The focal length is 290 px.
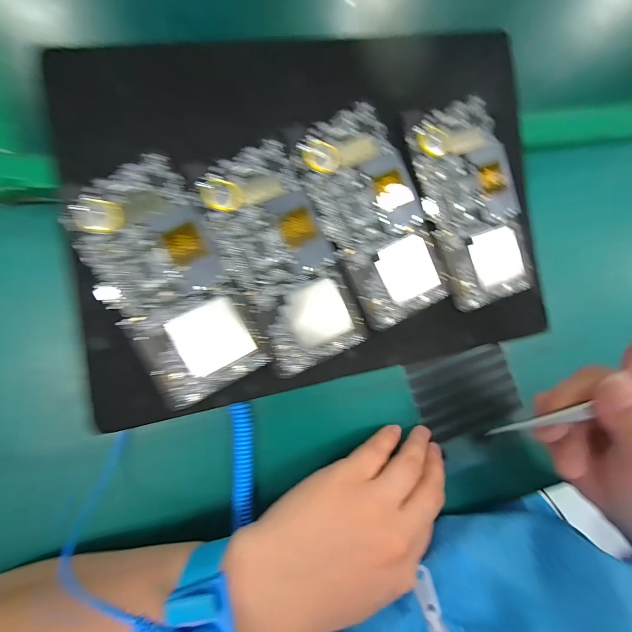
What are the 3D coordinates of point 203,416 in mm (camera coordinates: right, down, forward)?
(-97, 87, 253)

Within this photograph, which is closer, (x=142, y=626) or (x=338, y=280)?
(x=142, y=626)

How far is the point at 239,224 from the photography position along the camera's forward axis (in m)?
0.202

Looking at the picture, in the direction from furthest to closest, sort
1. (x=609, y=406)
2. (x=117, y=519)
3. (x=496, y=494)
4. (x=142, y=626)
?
1. (x=496, y=494)
2. (x=117, y=519)
3. (x=609, y=406)
4. (x=142, y=626)

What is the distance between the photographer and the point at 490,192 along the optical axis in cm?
23.2

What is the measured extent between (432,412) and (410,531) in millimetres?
97

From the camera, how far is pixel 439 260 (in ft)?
0.747

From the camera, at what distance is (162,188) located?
190 mm

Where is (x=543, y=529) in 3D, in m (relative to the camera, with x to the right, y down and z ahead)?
(0.156, 0.147, 0.201)

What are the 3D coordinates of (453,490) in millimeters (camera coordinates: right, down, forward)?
(105, 133, 223)

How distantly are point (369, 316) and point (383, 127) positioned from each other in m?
0.140

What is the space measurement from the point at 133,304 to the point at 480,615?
264 millimetres

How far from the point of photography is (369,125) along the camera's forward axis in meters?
0.214

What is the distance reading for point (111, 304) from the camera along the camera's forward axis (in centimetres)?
18.4

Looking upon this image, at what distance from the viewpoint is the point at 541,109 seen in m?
0.693

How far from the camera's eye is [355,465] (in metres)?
0.185

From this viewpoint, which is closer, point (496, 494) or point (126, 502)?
point (126, 502)

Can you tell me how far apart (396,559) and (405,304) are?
0.158 m

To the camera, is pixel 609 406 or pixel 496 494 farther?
pixel 496 494

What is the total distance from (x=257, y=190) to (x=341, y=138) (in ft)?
0.237

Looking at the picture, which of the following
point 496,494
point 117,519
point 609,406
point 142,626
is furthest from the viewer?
point 496,494

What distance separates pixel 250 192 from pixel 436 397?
8.51 inches

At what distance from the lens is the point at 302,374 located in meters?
0.211
